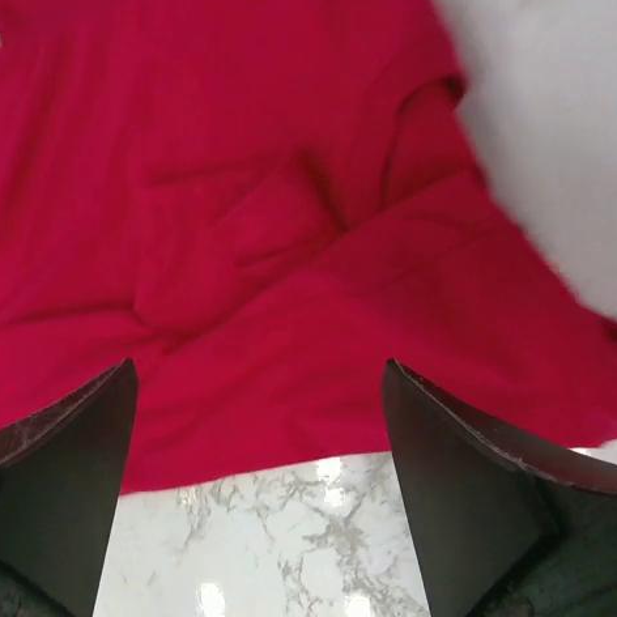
Question: left or right of the gripper, the red cloth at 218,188?
Answer: It's left for the red cloth.

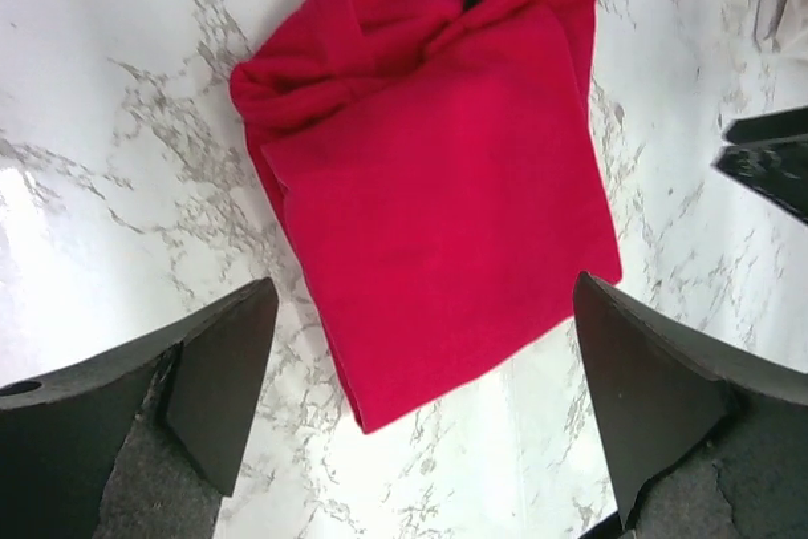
Question: left or right of the gripper, the cream-white cloth at 802,0?
Answer: It's right for the cream-white cloth at 802,0.

